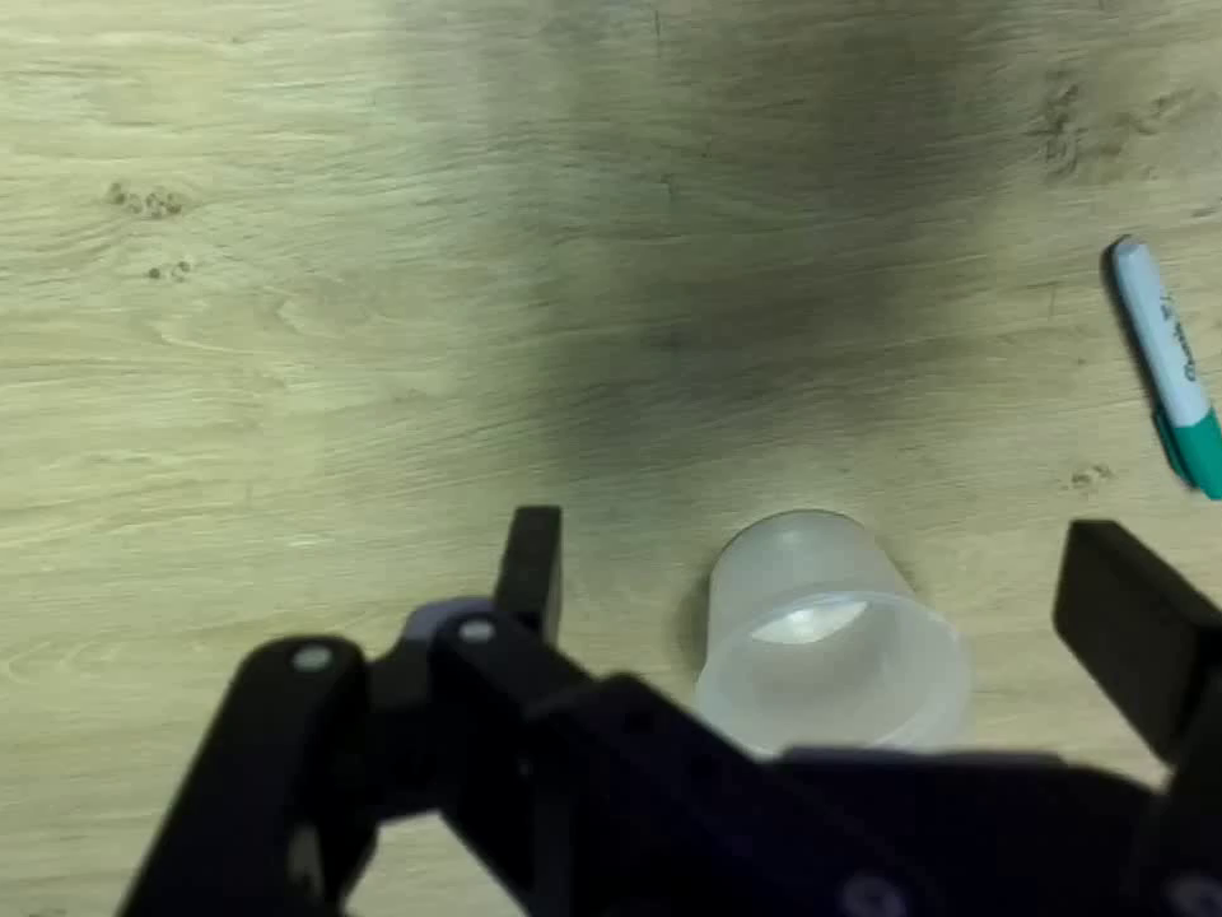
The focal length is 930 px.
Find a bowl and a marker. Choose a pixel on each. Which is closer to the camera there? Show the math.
Bowl: pixel (831, 650), depth ≈ 46.3 cm
Marker: pixel (1172, 362), depth ≈ 36.8 cm
Depths: 36.8 < 46.3
Closer: marker
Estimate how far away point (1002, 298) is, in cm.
37.1
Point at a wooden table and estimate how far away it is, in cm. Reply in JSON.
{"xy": [176, 432], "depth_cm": 38.2}
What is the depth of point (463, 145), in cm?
32.7
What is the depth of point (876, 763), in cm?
9.7
